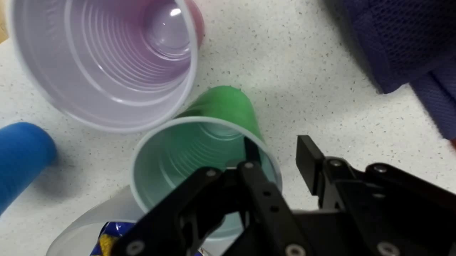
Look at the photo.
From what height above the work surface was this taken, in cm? 24.8
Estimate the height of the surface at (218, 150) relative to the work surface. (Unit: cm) 2.3
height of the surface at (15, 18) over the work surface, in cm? 12.5
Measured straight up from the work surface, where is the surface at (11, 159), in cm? 6.0
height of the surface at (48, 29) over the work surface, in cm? 10.8
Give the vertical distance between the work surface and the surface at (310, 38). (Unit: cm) 0.0
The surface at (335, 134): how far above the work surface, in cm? 0.0
